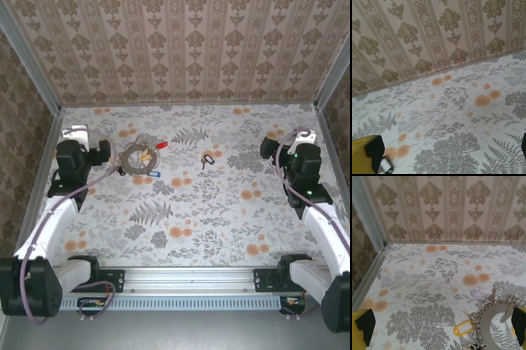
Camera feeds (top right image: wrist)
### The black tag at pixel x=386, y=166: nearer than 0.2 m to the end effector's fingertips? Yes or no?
no

